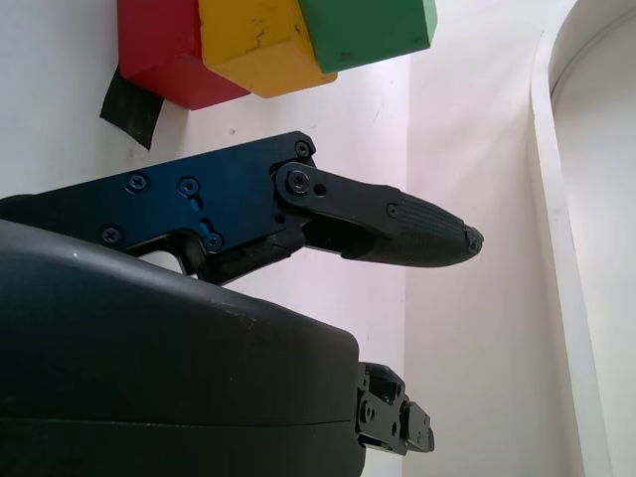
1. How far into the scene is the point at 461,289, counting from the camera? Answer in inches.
26.7
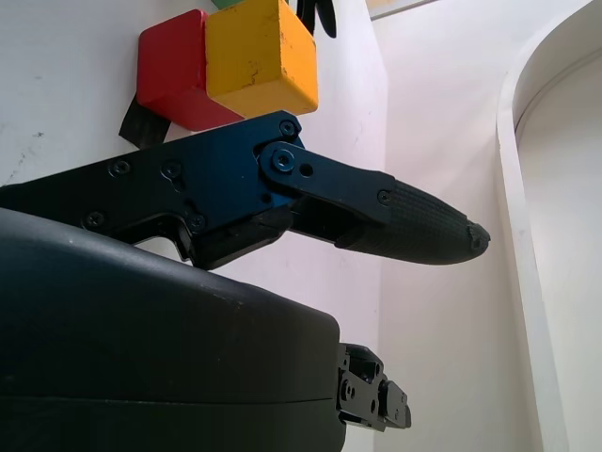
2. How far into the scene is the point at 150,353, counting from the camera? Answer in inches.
2.2
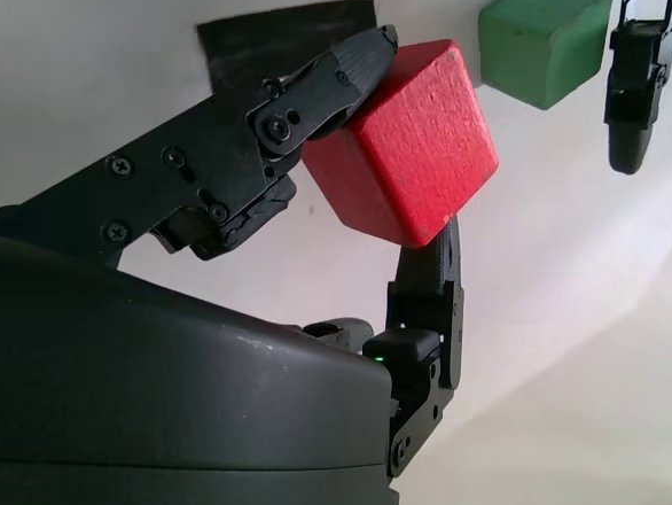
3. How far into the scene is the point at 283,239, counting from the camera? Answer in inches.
10.7
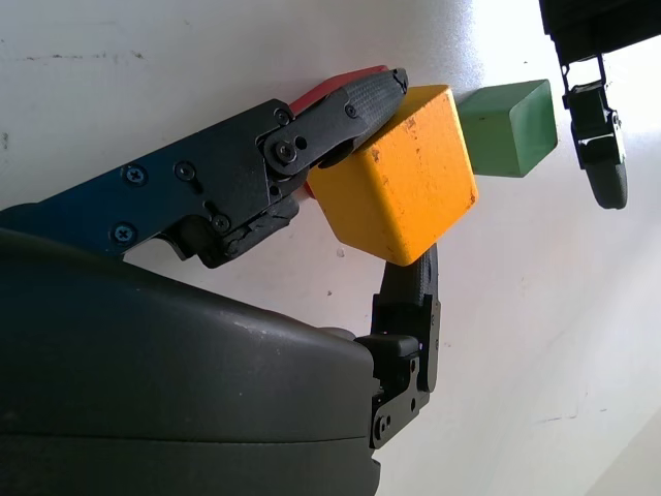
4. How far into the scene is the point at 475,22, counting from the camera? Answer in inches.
10.6
